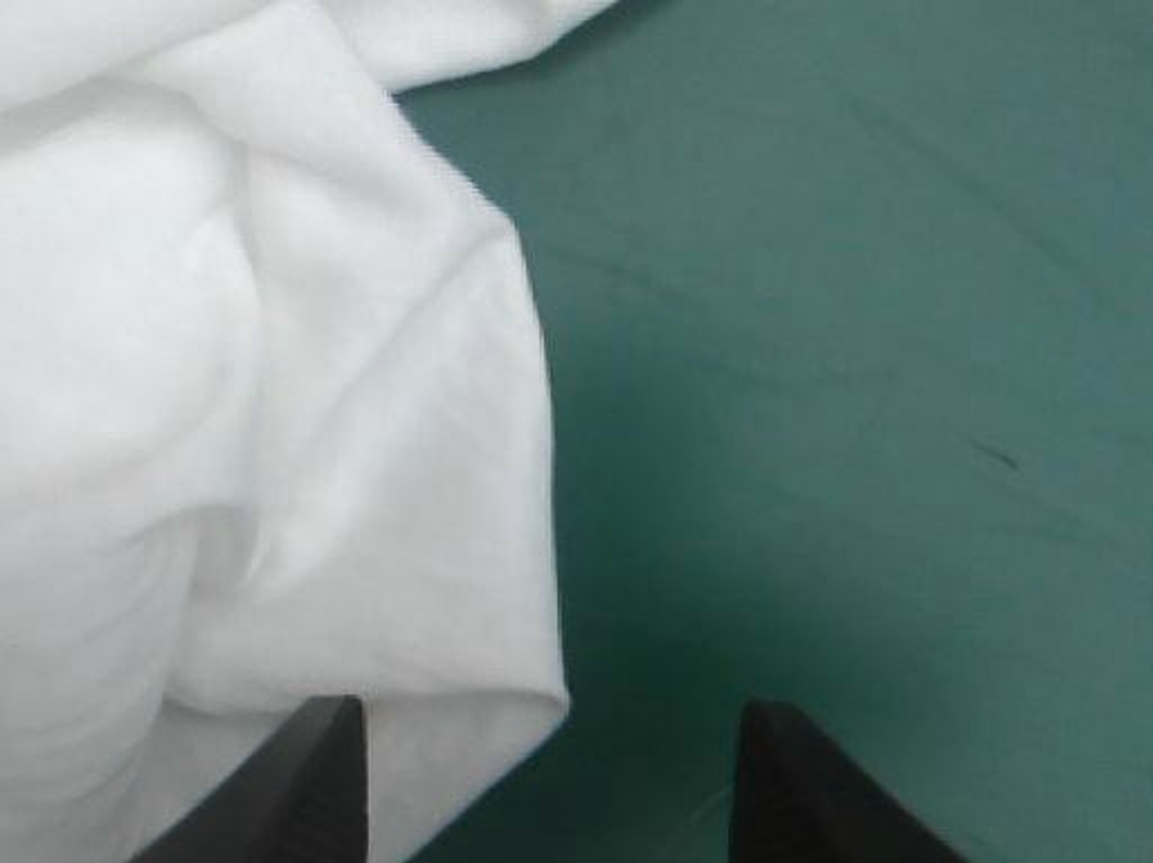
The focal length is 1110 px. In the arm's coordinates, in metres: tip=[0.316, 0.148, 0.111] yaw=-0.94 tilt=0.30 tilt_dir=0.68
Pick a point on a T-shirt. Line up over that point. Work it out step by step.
T-shirt: pixel (270, 405)
Spot straight below the gripper: (549, 732)
Error right in the picture ≈ -0.036 m
Error up in the picture ≈ 0.040 m
Picture right, in the arm's axes = (cos(yaw), sin(yaw)) = (cos(-0.94), sin(-0.94)) = (0.590, -0.808)
Picture up, in the arm's axes = (-sin(yaw), cos(yaw)) = (0.808, 0.590)
Move = error right · picture right + error up · picture up = -0.036 · (0.590, -0.808) + 0.040 · (0.808, 0.590) = (0.011, 0.053) m
Target = tip + move = (0.316, 0.148) + (0.011, 0.053) = (0.327, 0.201) m
Length of the move = √(0.011² + 0.053²) = 0.054 m
Lined up to begin with (within 0.02 m)? 0.054 ≥ 0.02, so no
